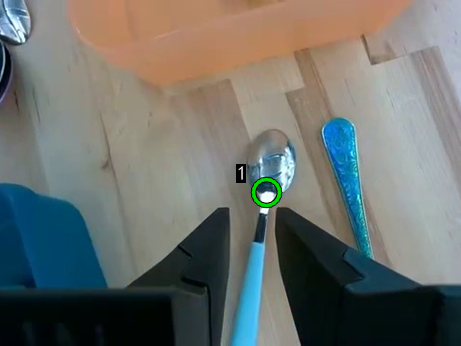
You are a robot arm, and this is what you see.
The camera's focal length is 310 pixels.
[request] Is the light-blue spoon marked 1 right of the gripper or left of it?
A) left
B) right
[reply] B)
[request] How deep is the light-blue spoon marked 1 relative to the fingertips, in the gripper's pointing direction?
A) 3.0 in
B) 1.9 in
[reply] A)
